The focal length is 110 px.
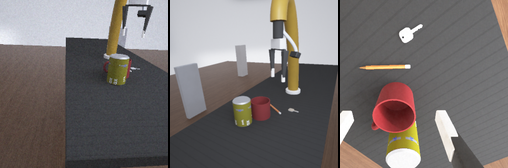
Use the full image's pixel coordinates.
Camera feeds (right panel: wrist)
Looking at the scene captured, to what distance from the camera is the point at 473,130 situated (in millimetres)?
381

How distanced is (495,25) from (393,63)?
8.81 inches

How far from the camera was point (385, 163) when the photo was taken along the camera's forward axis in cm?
39.9

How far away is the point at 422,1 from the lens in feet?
0.68

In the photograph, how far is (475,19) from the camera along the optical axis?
0.24 meters

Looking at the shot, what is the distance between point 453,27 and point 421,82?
0.13 m

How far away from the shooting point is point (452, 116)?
34.4 cm

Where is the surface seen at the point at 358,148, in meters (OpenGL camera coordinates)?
(-0.225, -0.219, -0.346)

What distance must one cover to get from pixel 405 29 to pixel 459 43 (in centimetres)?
11.7

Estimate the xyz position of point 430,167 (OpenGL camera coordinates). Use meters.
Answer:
(0.019, -0.325, -0.444)

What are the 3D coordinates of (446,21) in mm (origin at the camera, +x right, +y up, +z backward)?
(41, 123, -232)

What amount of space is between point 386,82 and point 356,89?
0.08 m

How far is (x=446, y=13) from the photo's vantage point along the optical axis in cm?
22.5

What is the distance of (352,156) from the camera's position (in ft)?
4.42

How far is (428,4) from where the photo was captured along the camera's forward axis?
8.37 inches

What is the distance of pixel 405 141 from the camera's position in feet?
0.77
